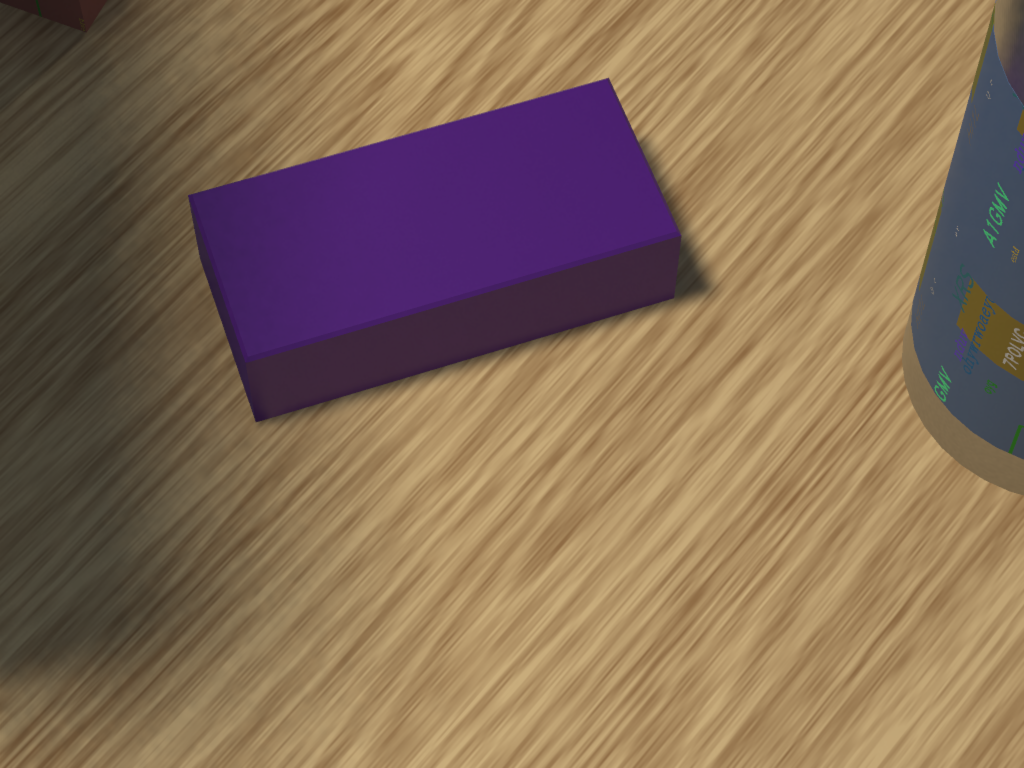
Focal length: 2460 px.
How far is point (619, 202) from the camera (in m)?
0.541
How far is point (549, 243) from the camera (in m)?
0.535
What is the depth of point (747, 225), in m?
0.571
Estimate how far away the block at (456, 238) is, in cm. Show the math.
Physical size ≈ 10.0 cm
Endpoints: (218, 309), (655, 180)
Size in pixels = √((655 - 218)² + (309 - 180)²) = 456 px
Distance from the camera = focal length · physical size / size in pixels = 2460 · 10.0 / 456 = 53.9 cm
